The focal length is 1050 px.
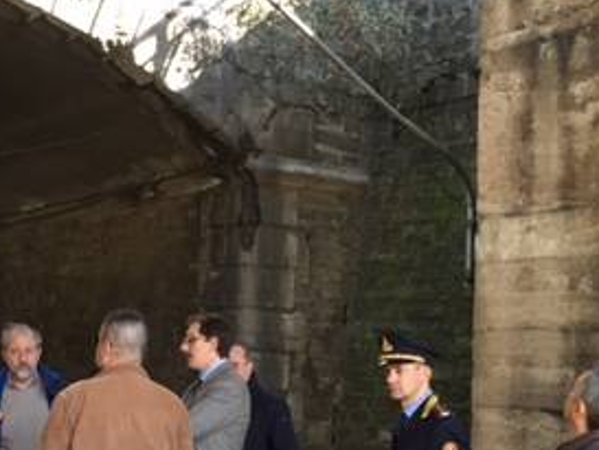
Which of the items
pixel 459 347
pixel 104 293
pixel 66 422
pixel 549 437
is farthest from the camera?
pixel 104 293

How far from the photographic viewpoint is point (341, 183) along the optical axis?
32.7 feet

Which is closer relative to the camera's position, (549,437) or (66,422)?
(66,422)

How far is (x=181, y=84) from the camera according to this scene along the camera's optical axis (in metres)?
9.00

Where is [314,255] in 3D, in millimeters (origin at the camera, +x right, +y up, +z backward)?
(137, -291, -9899)

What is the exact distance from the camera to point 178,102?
9.04m

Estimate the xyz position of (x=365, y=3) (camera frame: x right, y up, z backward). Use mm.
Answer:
(551, 1903, -9442)

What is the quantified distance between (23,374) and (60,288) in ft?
25.6

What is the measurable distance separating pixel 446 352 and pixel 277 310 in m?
1.61

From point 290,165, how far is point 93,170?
9.25ft

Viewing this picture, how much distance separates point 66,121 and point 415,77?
3636 millimetres

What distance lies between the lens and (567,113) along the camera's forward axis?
6686mm

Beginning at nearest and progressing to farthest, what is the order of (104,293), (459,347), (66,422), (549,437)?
(66,422) → (549,437) → (459,347) → (104,293)

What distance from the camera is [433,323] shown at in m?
9.12

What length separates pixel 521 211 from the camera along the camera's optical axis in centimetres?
685

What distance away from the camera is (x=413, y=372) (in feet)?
13.0

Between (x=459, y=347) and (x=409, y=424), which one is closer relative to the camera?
(x=409, y=424)

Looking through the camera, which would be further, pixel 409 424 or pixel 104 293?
pixel 104 293

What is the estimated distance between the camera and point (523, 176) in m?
6.88

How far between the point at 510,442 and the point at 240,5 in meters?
4.64

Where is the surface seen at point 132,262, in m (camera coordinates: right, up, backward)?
(-1.77, -0.39, -11.06)

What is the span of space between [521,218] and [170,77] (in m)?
3.47

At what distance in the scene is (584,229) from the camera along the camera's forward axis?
6.46 m
